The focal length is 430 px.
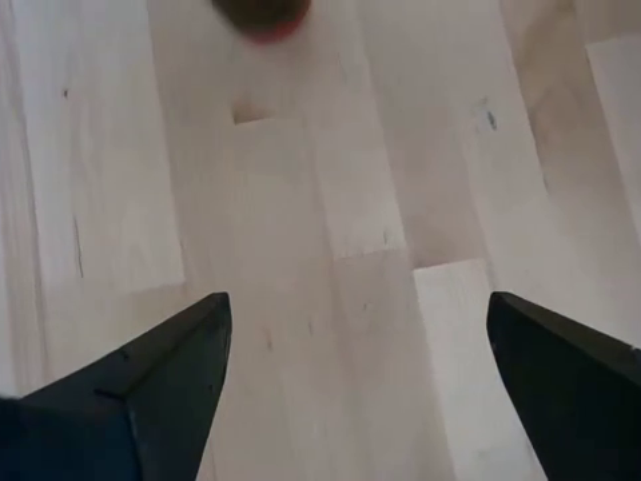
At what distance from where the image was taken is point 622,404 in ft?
0.215

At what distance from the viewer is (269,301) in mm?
273

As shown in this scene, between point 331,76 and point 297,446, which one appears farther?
point 331,76

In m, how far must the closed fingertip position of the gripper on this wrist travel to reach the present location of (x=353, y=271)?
0.165

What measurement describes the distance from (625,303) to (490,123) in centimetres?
13.9

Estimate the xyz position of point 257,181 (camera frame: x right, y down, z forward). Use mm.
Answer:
(-41, -39, 282)

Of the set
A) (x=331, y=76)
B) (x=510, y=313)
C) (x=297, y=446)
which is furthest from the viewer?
(x=331, y=76)

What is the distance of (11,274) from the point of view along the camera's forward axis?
282 millimetres

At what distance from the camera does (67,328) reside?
277mm

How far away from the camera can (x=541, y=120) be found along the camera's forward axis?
279mm

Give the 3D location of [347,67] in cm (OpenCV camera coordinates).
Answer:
(1.8, -11.5, 28.8)

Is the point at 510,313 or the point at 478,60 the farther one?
the point at 478,60

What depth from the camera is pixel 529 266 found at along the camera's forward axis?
0.884ft

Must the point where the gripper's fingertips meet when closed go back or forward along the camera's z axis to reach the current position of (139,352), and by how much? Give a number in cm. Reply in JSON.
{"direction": "back", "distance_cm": 3.6}

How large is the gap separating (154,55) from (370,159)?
0.537 feet

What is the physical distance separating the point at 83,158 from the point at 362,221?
19.0 cm

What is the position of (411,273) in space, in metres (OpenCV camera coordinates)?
(0.057, 0.020, 0.272)

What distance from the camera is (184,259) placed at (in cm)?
27.8

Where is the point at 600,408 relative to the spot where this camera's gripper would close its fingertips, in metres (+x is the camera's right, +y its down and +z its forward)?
(0.036, 0.009, -0.039)

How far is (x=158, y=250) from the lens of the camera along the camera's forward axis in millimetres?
280

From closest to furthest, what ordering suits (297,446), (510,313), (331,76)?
(510,313) → (297,446) → (331,76)

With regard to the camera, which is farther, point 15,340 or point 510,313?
point 15,340

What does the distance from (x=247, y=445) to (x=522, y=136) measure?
0.259m

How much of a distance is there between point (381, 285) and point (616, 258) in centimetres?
14.6

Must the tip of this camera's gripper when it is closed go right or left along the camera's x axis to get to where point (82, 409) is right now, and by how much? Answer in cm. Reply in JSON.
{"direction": "left", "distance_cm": 3.9}

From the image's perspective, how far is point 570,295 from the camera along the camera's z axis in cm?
26.7

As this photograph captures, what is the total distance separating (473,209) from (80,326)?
0.261m
